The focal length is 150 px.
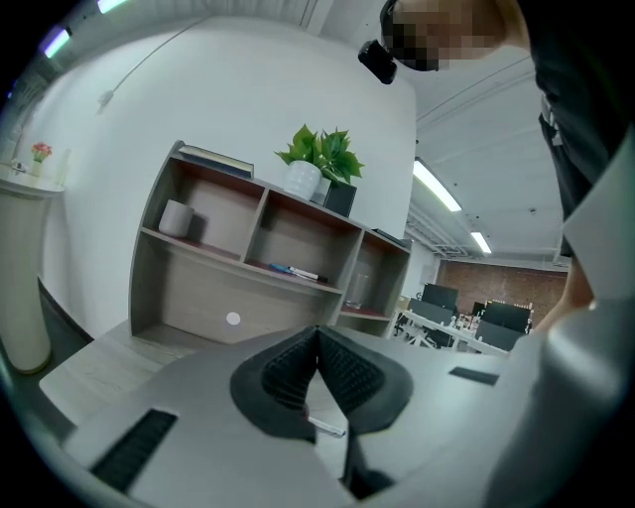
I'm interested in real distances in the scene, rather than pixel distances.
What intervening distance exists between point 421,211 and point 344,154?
3165 millimetres

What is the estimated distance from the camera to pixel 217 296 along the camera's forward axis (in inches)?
17.40

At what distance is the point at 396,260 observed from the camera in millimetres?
579

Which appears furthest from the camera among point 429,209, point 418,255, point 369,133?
point 418,255

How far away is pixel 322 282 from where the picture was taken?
48.8 centimetres

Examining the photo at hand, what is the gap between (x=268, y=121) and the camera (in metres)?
0.46

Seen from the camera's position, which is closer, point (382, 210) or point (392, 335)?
point (382, 210)

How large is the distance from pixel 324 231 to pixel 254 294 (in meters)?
0.34

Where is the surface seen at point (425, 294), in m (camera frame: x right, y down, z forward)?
(1.881, 0.715, 2.196)

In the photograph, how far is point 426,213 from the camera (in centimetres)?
275.6

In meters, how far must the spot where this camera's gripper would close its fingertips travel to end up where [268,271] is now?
0.29

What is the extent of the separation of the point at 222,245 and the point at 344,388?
1.664 feet

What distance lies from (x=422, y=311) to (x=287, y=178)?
9.008 ft

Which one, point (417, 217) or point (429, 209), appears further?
point (417, 217)

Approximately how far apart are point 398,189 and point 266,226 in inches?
25.49

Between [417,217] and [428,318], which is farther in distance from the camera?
[417,217]

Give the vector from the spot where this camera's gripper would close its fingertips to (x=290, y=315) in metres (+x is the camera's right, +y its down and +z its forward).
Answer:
(-0.103, 0.176, 0.412)

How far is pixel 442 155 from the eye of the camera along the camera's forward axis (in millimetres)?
1378

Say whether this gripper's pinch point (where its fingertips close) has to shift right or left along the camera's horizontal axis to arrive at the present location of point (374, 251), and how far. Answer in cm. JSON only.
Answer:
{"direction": "right", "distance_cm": 24.5}

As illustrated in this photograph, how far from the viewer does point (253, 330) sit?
48.4 centimetres

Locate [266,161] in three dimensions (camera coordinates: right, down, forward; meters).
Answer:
(-0.176, -0.326, 0.467)

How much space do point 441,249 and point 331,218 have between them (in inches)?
202.69

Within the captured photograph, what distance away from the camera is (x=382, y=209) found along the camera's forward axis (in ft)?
2.07

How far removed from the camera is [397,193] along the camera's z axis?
2.159 feet

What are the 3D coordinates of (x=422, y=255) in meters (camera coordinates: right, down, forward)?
(3.328, 0.082, 4.116)

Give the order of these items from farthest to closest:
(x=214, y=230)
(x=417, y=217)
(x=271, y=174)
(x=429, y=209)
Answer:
1. (x=417, y=217)
2. (x=429, y=209)
3. (x=271, y=174)
4. (x=214, y=230)

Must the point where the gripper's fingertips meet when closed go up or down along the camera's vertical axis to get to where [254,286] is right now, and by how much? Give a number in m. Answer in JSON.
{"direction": "down", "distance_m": 0.060}
